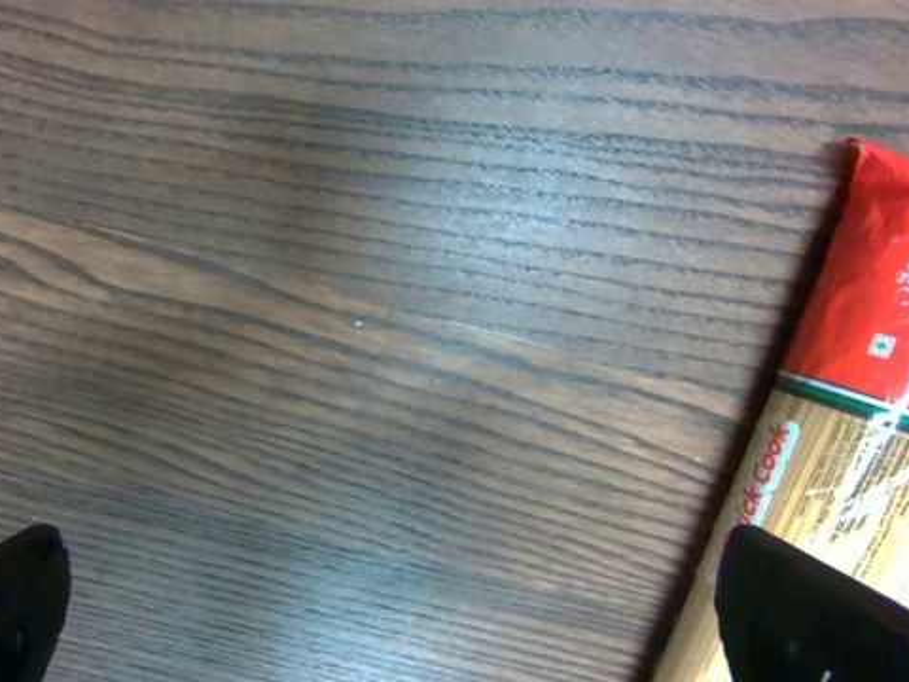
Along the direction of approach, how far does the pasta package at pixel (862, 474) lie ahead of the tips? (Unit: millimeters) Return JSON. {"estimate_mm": 62}
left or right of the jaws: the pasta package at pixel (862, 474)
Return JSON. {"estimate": "right"}
